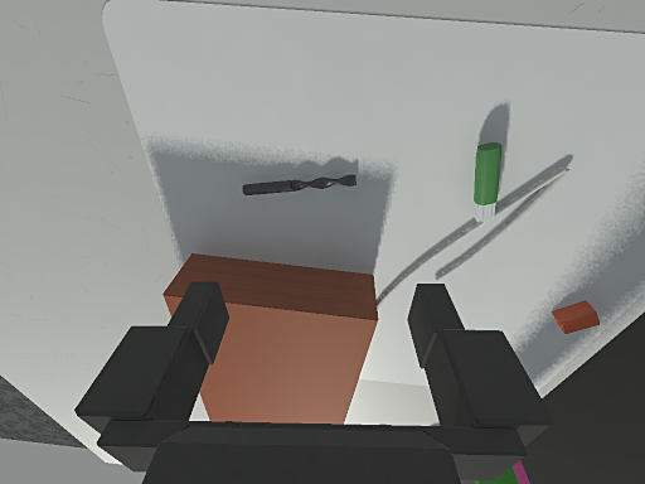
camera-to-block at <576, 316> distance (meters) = 0.254
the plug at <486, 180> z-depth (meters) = 0.185
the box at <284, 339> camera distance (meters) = 0.242
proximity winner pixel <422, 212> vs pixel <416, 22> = pixel <416, 22>
